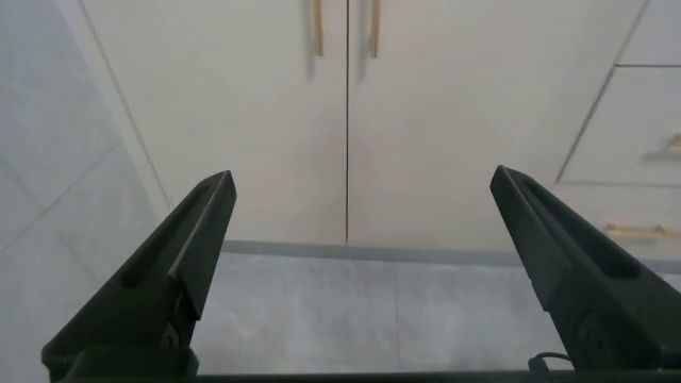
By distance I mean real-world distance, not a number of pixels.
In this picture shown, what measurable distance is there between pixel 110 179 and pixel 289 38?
416 mm

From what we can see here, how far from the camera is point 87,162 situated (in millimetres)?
573

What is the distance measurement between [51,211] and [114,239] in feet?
0.456

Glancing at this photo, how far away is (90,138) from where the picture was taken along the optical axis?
1.891 ft

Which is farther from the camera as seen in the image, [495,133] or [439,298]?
[439,298]

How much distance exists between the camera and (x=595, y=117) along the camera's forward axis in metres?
0.552

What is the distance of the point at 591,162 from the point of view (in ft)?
1.989

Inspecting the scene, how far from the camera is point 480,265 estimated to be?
85.8 centimetres

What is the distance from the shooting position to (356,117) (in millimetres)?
582

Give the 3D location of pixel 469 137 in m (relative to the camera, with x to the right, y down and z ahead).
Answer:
(0.225, -0.101, 0.592)

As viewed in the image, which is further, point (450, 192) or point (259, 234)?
point (259, 234)

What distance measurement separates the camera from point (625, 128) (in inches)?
22.05

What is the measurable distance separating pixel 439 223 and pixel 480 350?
276mm

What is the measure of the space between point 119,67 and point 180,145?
0.514 feet

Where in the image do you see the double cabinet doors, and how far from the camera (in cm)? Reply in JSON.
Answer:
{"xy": [346, 106], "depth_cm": 57.1}

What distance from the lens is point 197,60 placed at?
53.6 cm

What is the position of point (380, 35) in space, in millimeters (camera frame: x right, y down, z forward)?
(59, -231, 492)

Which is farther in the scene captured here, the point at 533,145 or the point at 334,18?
the point at 533,145
